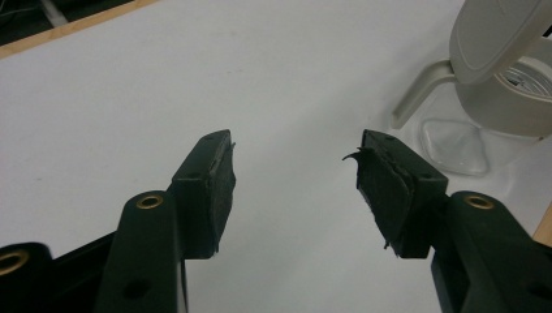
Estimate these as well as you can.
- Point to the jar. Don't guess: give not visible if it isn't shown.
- x=501, y=85
